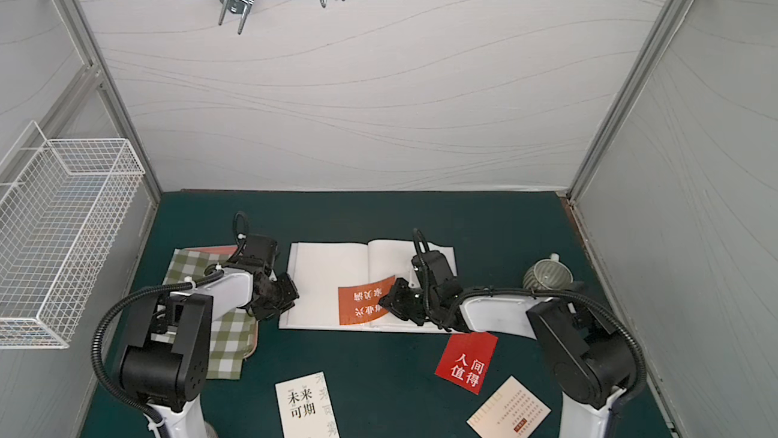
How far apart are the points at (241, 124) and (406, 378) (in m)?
0.710
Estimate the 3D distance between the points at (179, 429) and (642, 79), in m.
1.120
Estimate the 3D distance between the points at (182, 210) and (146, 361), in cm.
79.5
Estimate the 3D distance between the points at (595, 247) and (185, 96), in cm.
111.6
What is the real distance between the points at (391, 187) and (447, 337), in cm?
46.9
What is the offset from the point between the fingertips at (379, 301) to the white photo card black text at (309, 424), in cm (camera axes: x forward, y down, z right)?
-14.0, 21.6, -14.4
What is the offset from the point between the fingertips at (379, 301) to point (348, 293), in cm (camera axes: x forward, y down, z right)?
3.3, -1.3, -7.0
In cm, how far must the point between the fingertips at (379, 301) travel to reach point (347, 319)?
8.3
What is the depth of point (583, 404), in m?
0.525
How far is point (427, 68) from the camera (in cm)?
97.5
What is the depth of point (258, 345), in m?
0.949
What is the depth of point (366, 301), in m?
1.006
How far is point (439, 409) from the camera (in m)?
0.859
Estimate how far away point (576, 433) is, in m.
0.598
